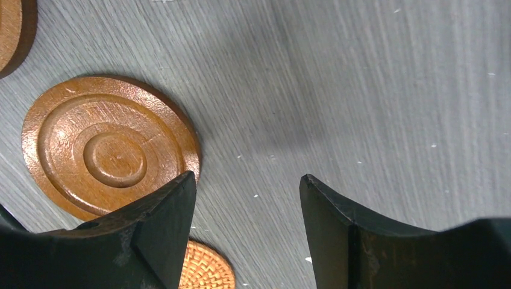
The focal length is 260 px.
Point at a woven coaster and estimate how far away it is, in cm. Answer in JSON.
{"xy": [208, 274], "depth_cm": 21.7}
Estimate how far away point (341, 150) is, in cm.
18.1
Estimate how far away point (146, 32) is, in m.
0.15
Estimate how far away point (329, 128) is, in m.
0.17
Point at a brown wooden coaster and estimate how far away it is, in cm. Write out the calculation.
Pixel: (111, 142)
Edges: (28, 169), (182, 112)
Size in the image = sqrt((182 - 28)**2 + (169 - 112)**2) = 164 px
Physical size ~ 10.7 cm
Distance from the camera = focal length * physical size / size in the image = 260 * 10.7 / 164 = 17.0 cm
